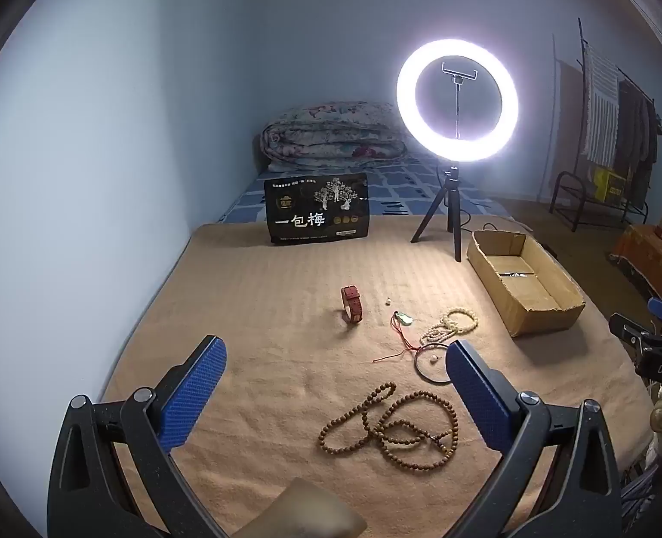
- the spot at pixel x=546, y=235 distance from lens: 128.3 cm
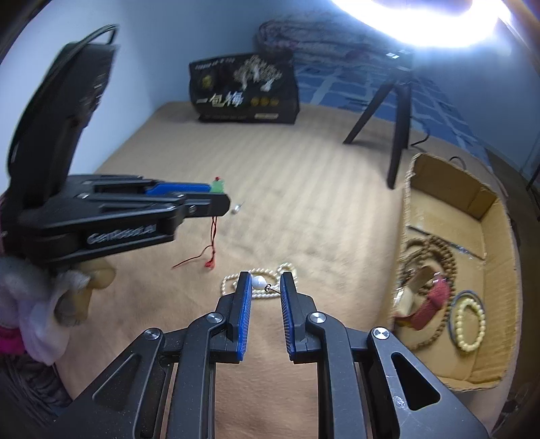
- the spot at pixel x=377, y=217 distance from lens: 23.4 cm
